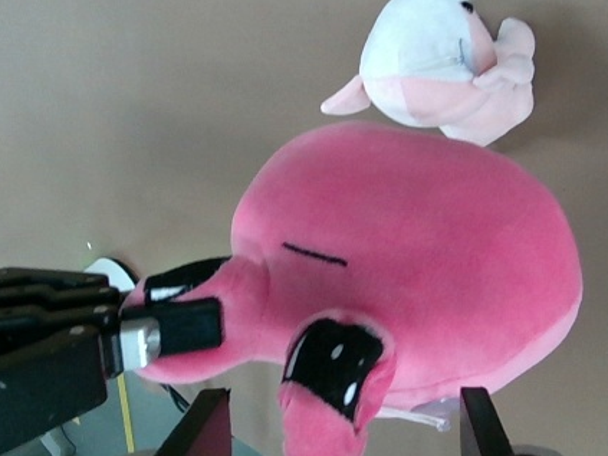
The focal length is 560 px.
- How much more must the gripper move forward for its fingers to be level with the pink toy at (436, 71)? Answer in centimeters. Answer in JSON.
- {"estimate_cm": 24}
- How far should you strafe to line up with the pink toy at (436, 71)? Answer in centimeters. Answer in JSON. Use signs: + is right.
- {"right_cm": 5}
